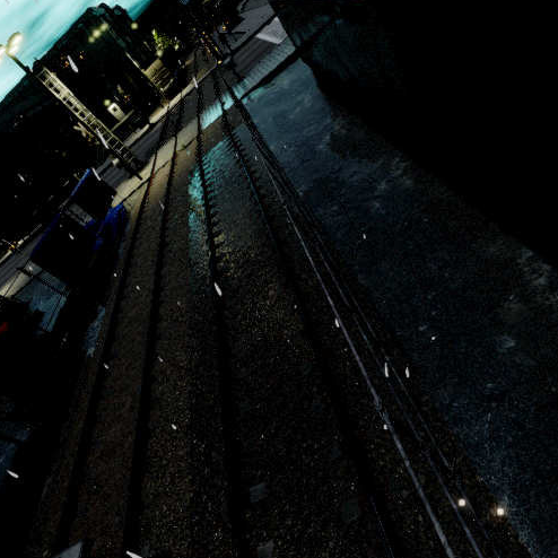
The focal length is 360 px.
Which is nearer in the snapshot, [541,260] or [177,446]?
[541,260]

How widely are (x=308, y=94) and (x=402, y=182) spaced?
10.5 m

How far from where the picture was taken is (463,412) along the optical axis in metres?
4.73

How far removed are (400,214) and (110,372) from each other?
30.1 feet

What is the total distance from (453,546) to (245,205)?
34.3 ft

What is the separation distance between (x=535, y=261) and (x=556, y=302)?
805 millimetres

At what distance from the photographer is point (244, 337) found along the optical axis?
26.3ft

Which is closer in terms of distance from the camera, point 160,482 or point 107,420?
point 160,482

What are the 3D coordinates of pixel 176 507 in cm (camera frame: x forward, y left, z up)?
(637, 181, -401)

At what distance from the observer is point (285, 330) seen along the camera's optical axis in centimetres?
738

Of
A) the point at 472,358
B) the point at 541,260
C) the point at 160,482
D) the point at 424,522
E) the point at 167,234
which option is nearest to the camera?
the point at 424,522

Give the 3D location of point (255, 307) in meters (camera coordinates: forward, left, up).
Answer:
(8.45, 0.56, -0.67)

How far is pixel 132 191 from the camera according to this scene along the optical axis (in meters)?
25.2

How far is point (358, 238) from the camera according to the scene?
8454mm

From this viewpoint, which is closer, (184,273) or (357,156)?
(357,156)

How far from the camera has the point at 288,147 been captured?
13601 mm

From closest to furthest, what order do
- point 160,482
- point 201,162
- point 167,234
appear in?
point 160,482 < point 167,234 < point 201,162

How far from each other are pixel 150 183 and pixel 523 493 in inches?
927

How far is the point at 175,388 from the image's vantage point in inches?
333

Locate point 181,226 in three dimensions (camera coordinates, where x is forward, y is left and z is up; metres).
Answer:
(15.00, 4.10, 2.20)

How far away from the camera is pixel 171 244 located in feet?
46.6

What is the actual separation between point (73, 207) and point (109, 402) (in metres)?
37.8

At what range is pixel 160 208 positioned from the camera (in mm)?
18223
